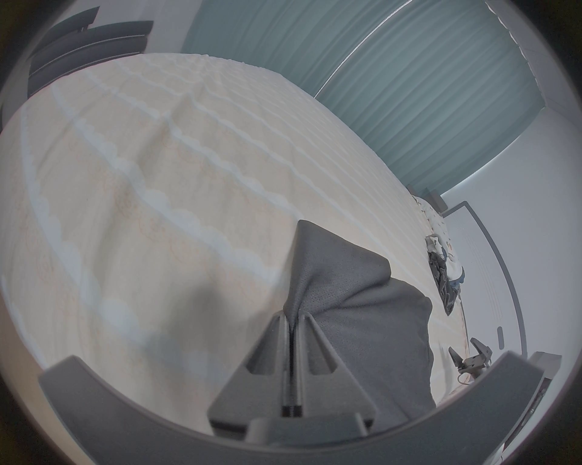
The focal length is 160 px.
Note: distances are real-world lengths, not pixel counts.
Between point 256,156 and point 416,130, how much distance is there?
171.1cm

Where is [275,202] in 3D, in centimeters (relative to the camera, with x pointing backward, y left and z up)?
(-16.1, 1.6, 3.1)

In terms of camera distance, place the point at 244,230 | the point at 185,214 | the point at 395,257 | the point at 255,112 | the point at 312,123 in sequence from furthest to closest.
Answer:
the point at 312,123 > the point at 395,257 > the point at 255,112 > the point at 244,230 > the point at 185,214

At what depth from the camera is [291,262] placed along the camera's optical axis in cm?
13.7

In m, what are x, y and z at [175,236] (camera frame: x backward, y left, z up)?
(-0.091, 0.076, -0.003)

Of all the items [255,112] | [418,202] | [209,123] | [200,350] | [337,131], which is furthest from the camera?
[418,202]

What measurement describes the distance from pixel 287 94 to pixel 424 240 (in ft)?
2.908

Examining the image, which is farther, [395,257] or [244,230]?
[395,257]

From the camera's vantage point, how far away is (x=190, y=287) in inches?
3.29

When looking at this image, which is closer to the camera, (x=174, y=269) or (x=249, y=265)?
(x=174, y=269)

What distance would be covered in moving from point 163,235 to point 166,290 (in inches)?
1.42

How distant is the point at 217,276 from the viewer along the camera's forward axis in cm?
9.6

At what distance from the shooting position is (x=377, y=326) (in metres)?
0.151

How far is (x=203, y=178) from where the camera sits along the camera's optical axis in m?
0.123

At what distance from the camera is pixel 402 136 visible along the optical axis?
3.723 ft

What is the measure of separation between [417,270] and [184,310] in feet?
1.628

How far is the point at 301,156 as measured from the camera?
0.249 m

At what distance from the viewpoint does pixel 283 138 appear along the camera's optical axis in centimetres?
24.6

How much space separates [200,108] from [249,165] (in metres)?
0.126

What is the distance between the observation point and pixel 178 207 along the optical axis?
0.100 meters

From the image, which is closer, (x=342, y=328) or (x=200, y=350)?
(x=200, y=350)

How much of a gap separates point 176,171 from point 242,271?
10.1 centimetres

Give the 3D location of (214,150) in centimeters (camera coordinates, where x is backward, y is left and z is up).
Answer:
(-14.4, 8.0, 8.6)
